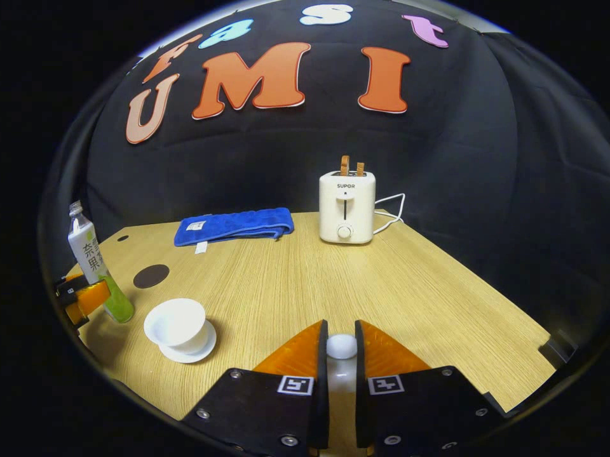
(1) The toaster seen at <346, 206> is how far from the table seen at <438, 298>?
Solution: 27.9 centimeters
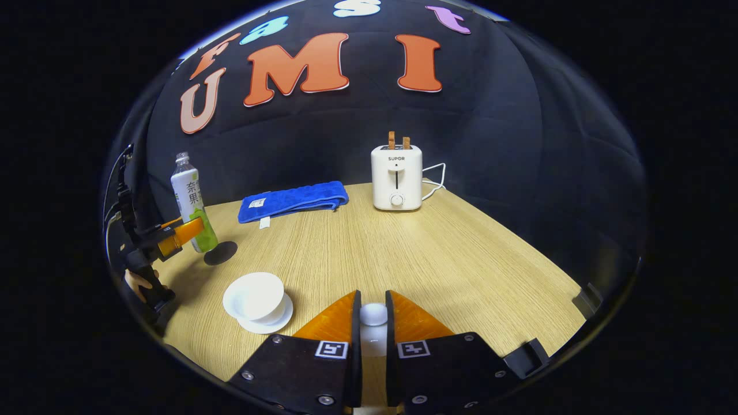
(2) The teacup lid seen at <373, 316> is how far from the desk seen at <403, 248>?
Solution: 22.0 centimeters
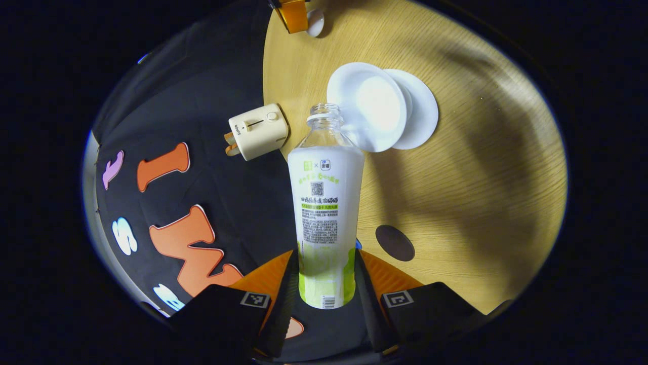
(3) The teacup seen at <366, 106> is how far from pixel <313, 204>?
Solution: 11.3 centimeters
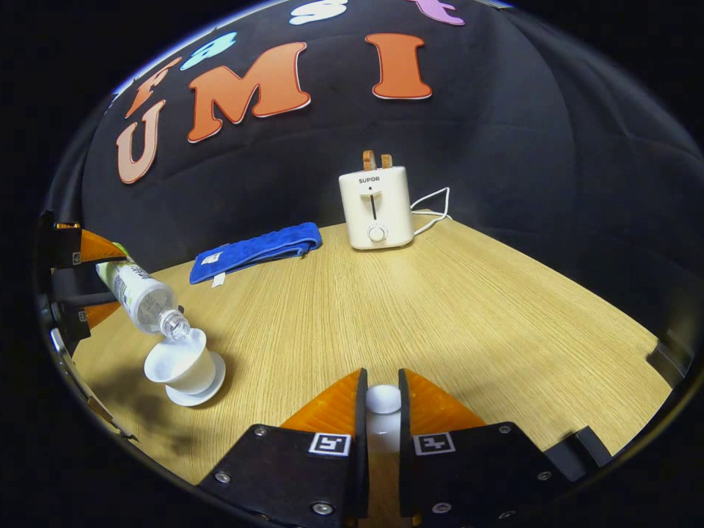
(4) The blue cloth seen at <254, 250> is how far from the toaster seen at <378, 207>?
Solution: 31.6 centimeters
